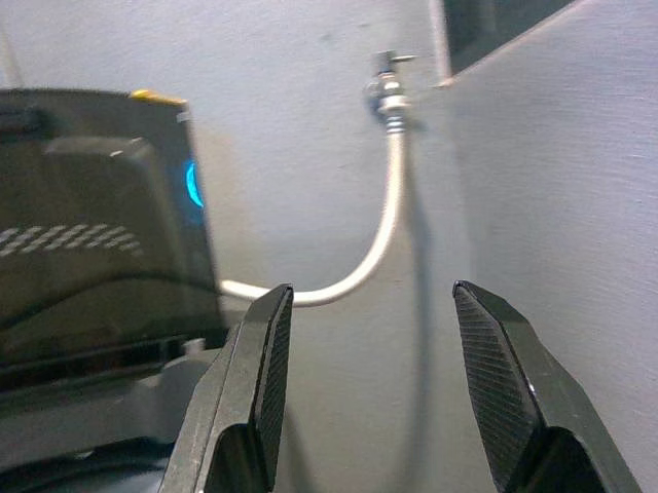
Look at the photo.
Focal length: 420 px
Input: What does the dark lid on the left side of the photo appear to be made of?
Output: It appears to be made of dark, see-through plastic.
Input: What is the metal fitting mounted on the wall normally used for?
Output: It is normally used to turn a supply of water on and off.
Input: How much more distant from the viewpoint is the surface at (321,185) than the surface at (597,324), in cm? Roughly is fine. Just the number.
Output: 18
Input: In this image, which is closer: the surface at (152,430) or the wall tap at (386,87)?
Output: surface at (152,430)
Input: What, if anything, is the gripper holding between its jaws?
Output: Nothing
